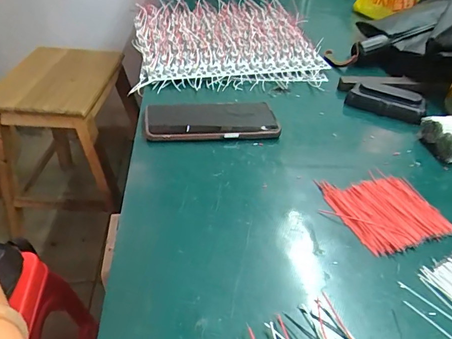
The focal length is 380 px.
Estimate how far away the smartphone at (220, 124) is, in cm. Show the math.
Edges: (143, 124), (277, 120)
Physical span across the view ~ 16.9 cm
Span in pixels = sqrt((277 - 143)**2 + (124 - 120)**2) = 134 px
Depth = focal length * physical span / span in pixels = 380 * 16.9 / 134 = 47.9 cm
